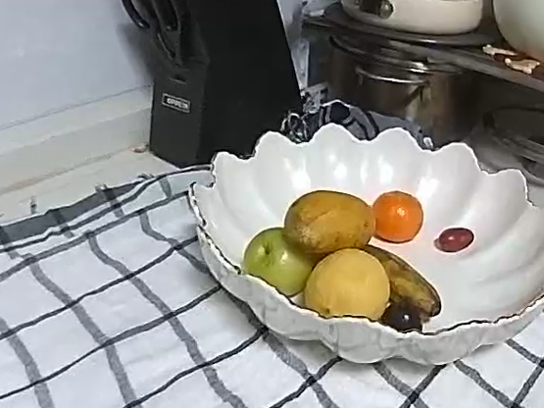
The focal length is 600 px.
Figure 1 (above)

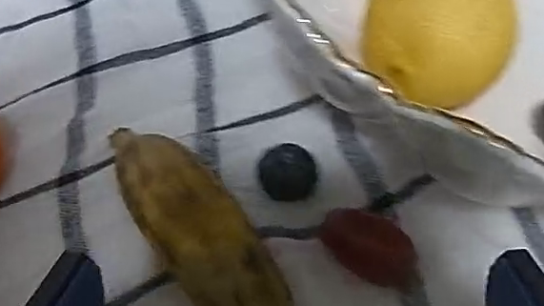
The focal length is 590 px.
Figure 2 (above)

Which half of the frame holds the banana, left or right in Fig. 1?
right

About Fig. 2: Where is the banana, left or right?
left

